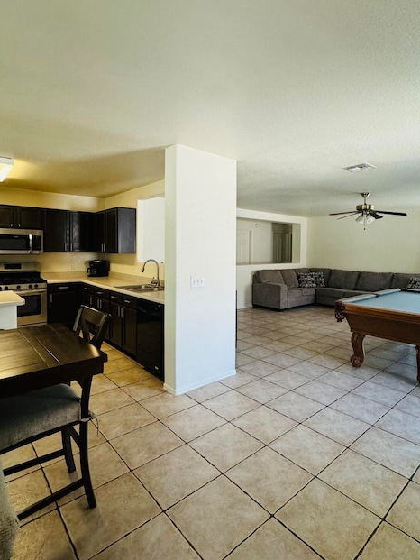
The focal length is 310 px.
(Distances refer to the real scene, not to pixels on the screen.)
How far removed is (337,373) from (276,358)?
33.8 inches

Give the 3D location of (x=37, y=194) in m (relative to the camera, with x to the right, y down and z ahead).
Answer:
(-2.97, -1.52, 5.66)

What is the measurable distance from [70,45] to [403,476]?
3187mm

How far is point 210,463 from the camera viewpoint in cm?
225

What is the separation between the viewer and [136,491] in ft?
6.69

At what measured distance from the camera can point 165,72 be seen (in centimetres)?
173

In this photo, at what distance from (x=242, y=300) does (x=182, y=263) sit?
16.1 ft

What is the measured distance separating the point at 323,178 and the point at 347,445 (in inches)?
131

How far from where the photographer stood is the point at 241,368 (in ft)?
13.0

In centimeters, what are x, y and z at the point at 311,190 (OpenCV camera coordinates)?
(179, -157, 516)

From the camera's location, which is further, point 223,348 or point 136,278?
point 136,278

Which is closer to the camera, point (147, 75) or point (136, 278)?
point (147, 75)

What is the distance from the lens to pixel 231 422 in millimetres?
2739

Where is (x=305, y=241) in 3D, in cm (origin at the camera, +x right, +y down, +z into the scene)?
(300, -121, 922)

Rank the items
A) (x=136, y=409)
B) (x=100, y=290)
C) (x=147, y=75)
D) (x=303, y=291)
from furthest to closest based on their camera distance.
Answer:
(x=303, y=291) → (x=100, y=290) → (x=136, y=409) → (x=147, y=75)

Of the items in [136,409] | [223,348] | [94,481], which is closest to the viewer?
[94,481]

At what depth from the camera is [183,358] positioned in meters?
3.29

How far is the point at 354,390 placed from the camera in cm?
327

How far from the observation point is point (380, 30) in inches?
50.0

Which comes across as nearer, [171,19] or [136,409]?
[171,19]

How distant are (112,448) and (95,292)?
2962 mm

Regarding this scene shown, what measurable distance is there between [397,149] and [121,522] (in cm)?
366

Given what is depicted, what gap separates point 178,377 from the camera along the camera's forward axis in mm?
3267
